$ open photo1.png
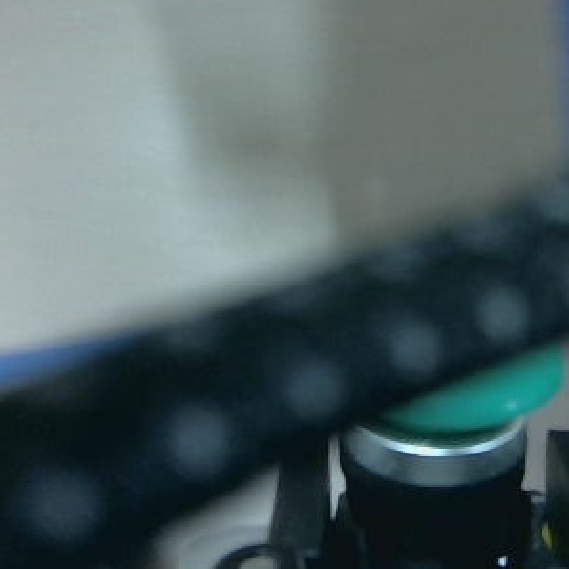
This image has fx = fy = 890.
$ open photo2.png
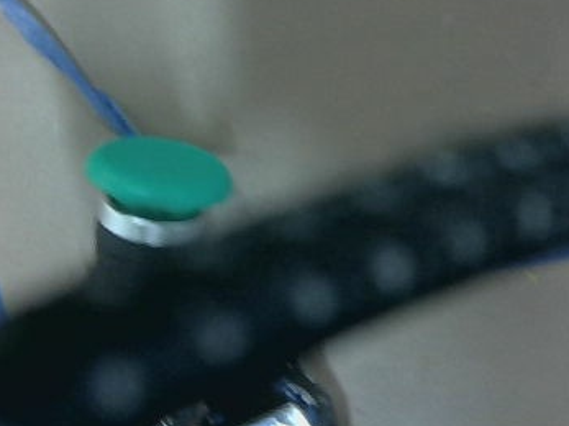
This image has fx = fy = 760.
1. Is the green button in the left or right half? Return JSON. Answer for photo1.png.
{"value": "right"}
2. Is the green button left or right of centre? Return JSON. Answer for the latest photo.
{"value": "left"}
